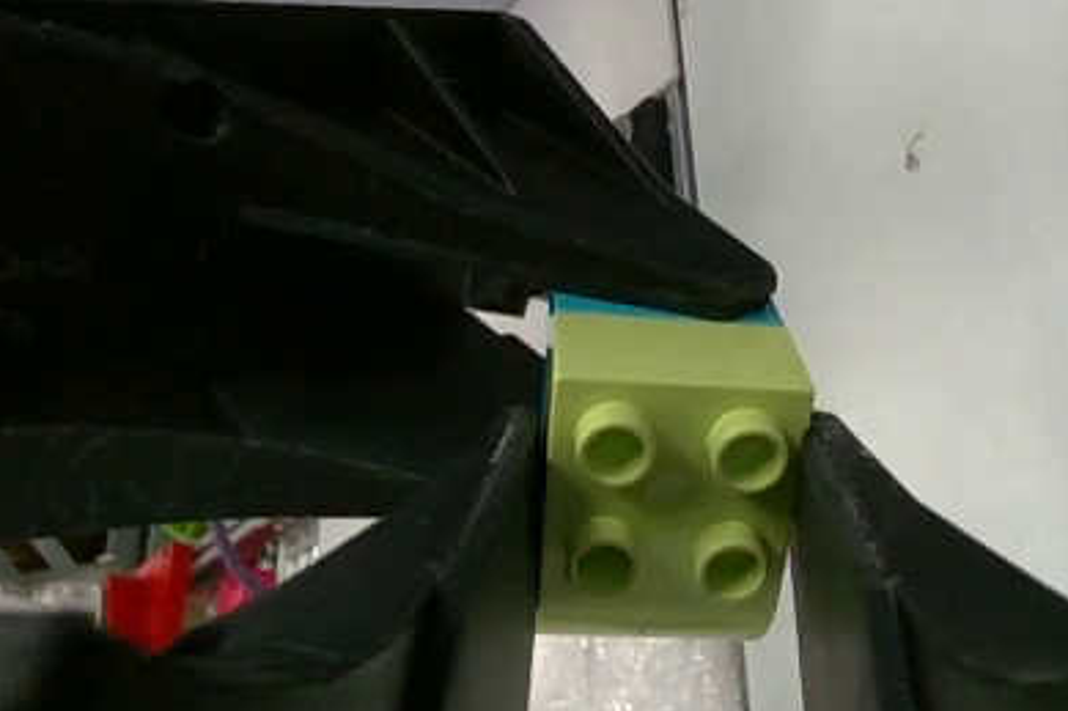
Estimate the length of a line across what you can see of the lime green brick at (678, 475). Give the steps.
Real span ≈ 4.1 cm
Opposite edges: (673, 633), (683, 320)
Span in the image = √((683 − 673)² + (633 − 320)²) = 313 px
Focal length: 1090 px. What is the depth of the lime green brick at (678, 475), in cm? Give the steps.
Distance = focal length × real span ÷ span in the image = 1090 × 4.1 ÷ 313 = 14.3 cm
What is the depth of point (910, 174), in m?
0.462
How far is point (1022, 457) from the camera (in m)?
0.384
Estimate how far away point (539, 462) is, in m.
0.133
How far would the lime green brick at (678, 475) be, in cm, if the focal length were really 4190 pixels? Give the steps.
Distance = focal length × real span ÷ span in the image = 4190 × 4.1 ÷ 313 = 54.9 cm
